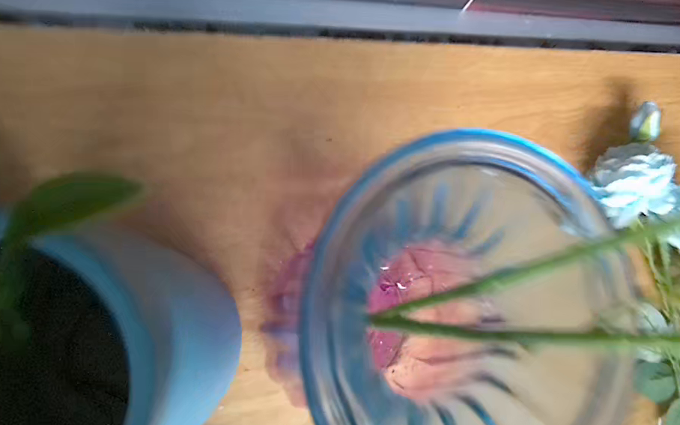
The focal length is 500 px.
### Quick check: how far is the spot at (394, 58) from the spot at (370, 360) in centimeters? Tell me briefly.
Roughly 28.3 centimetres in a straight line.

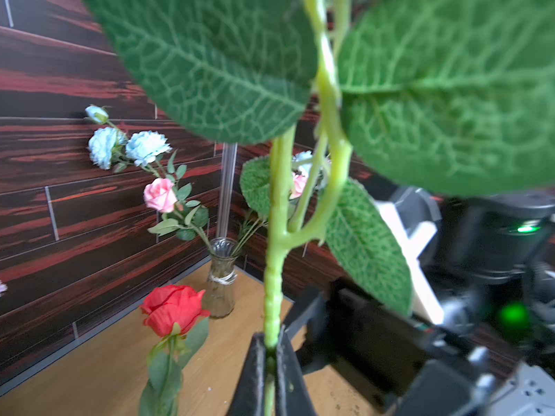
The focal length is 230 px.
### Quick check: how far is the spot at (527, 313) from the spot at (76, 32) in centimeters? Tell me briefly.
Roughly 64.1 centimetres in a straight line.

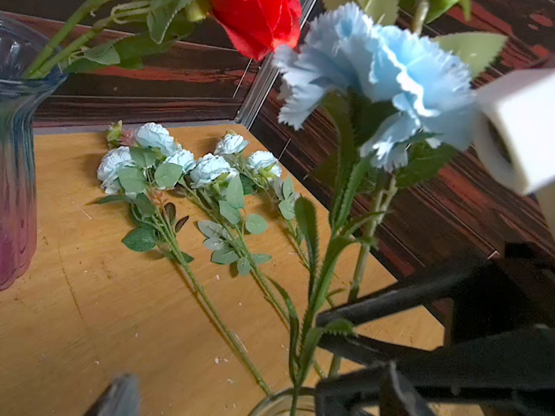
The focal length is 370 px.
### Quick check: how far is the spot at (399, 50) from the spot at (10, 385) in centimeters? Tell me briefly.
Roughly 36.6 centimetres in a straight line.

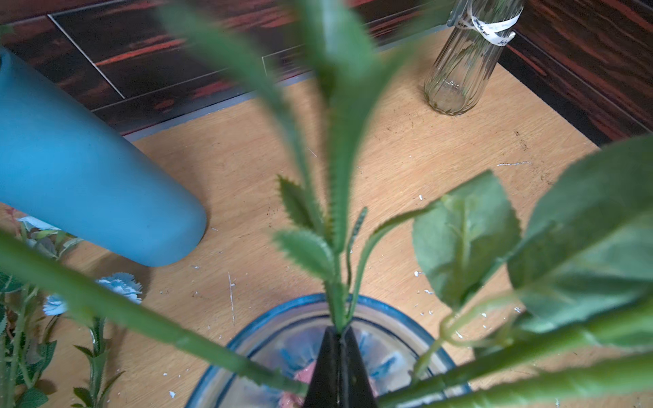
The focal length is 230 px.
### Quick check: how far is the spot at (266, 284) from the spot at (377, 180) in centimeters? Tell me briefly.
Roughly 21.3 centimetres in a straight line.

